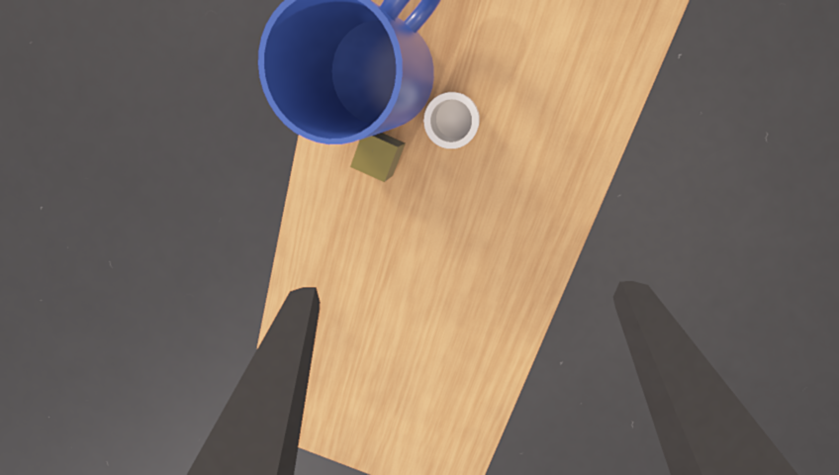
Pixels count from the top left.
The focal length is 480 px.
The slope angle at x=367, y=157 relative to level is 0 deg.
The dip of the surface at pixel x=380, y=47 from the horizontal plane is 0 deg.
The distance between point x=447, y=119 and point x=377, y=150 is 53 mm.
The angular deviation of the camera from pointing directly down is 20 deg.
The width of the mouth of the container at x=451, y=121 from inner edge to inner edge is 27 mm.
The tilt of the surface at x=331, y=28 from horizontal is 90 deg.
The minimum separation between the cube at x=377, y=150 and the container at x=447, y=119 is 21 mm.
